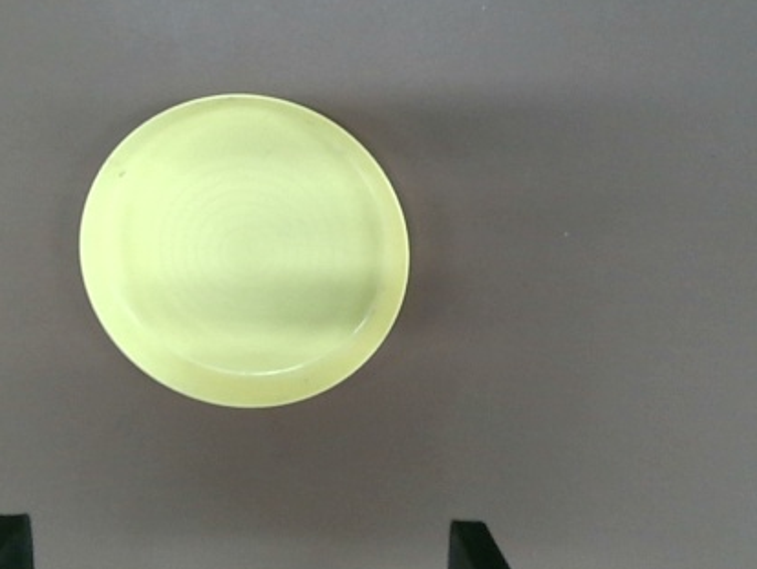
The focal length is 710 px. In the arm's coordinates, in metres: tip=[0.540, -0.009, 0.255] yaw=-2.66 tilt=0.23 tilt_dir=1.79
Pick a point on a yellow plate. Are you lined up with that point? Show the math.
Yellow plate: pixel (245, 227)
Where the gripper would land: (295, 236)
Error right in the picture ≈ -0.028 m
Error up in the picture ≈ 0.005 m
Picture right, in the arm's axes = (cos(yaw), sin(yaw)) = (cos(-2.66), sin(-2.66)) = (-0.886, -0.463)
Picture up, in the arm's axes = (-sin(yaw), cos(yaw)) = (0.463, -0.886)
Move = error right × picture right + error up × picture up = -0.028 × (-0.886, -0.463) + 0.005 × (0.463, -0.886) = (0.027, 0.009) m
Goal = tip + move = (0.540, -0.009) + (0.027, 0.009) = (0.567, 0.000) m
Distance to move = √(0.027² + 0.009²) = 0.028 m
Lined up (within 0.02 m)? 0.028 ≥ 0.02, so no
